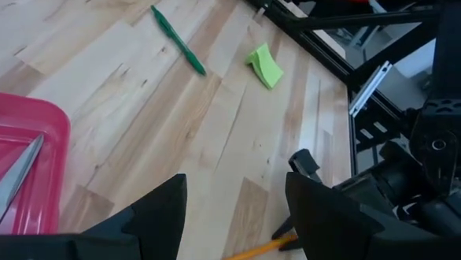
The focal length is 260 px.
In a mirrored copy of this image, which would be further left, the green pen @ [166, 27] or the orange pencil @ [259, 250]?
the orange pencil
If the orange pencil @ [259, 250] were nudged slightly to the left in the image, would the gap between it and the green pen @ [166, 27] in the photo shrink?
yes
After mirroring the image top-to-bottom, is the red case @ [3, 120] on the left or right side?
left
